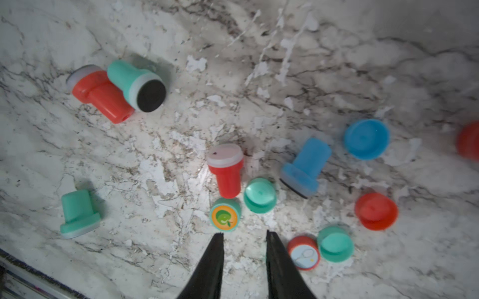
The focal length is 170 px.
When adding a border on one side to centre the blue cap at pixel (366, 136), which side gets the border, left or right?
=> right
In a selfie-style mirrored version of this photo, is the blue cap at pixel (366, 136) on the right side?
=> no
